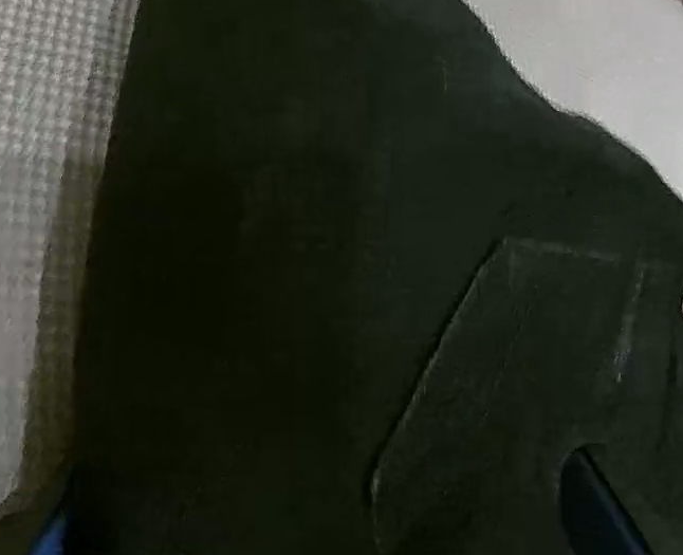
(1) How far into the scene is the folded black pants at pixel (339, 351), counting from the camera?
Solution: Approximately 11.6 centimetres.
